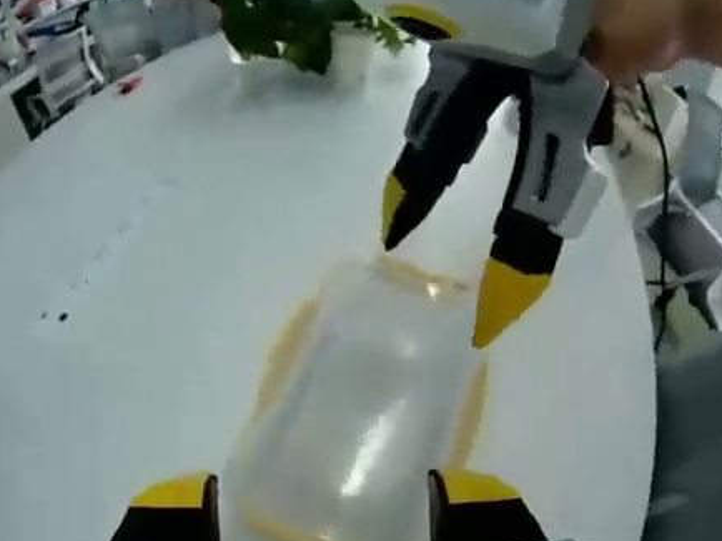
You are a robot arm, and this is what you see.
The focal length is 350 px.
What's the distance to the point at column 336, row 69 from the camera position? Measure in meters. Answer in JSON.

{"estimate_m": 0.530}

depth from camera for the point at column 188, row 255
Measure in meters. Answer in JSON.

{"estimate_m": 0.312}

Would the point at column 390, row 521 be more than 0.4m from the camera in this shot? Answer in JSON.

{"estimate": false}

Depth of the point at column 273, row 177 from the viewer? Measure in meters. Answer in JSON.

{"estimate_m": 0.392}

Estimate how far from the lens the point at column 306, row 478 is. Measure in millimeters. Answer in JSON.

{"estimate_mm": 201}

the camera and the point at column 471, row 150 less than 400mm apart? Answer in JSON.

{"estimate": true}

